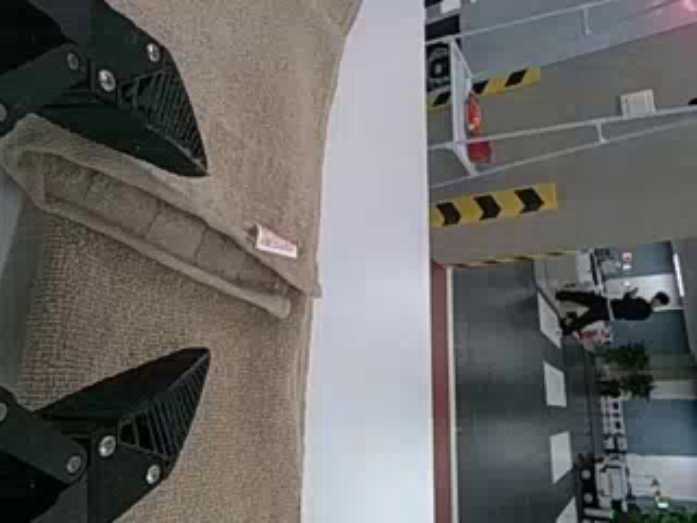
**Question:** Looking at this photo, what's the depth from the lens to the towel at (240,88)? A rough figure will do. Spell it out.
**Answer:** One foot.

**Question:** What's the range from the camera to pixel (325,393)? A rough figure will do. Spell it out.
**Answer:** One foot.

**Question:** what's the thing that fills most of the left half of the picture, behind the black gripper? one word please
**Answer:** towel

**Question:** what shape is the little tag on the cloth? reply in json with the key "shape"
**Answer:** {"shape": "rectangle"}

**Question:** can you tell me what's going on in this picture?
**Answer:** a black two-fingered gripper is over a folded brown towel on a white surface, with a sideways view of a big indoor space where a person in dark clothes is off in the background.

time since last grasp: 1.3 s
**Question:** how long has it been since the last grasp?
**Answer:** 1.3 seconds

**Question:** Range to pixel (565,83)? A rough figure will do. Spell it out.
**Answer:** Seven feet.

